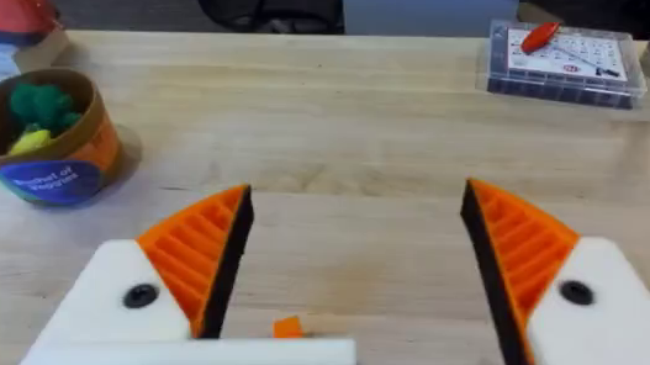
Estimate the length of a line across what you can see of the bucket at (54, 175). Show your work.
Actual size ≈ 15.4 cm
Edge pixels: (11, 78), (62, 204)
Apparent size = √((62 − 11)² + (204 − 78)²) = 136 px
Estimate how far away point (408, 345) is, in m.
0.398
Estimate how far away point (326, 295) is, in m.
0.431
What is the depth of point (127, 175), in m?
0.532
